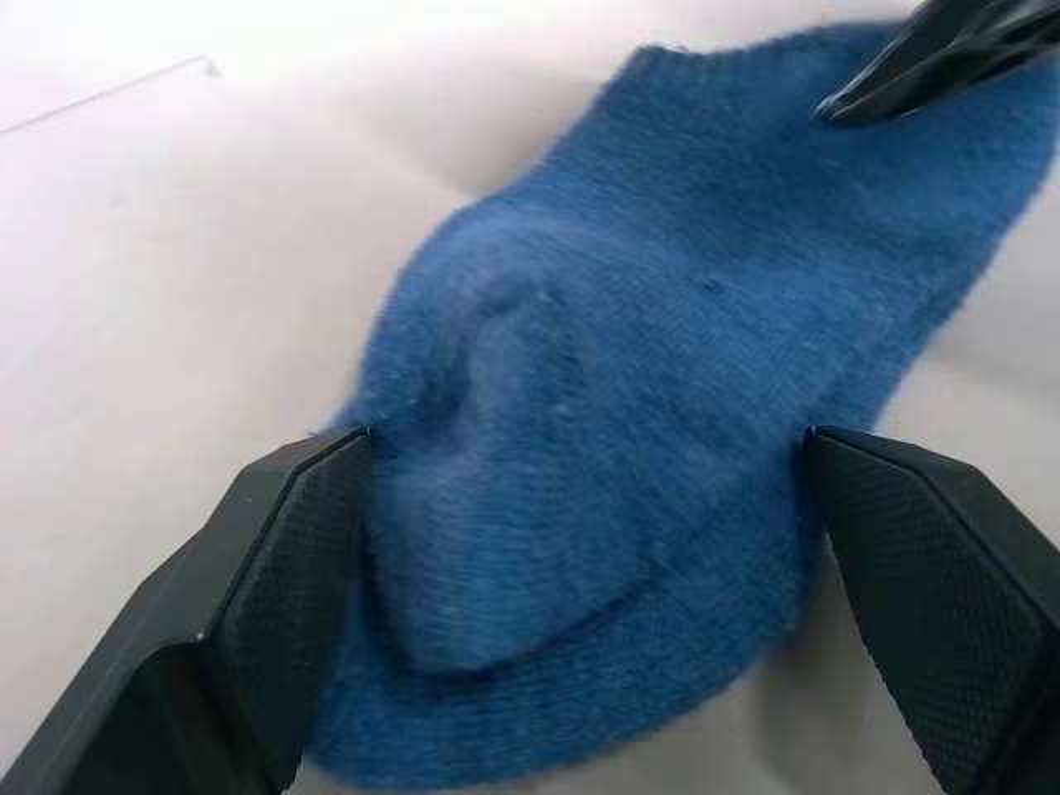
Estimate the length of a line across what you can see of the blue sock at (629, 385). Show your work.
Physical size ≈ 7.2 cm
Edge pixels: (410, 263), (795, 477)
Apparent size = √((795 - 410)² + (477 - 263)²) = 440 px
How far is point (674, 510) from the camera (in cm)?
8.4
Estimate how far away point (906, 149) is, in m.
0.118
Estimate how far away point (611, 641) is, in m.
0.079
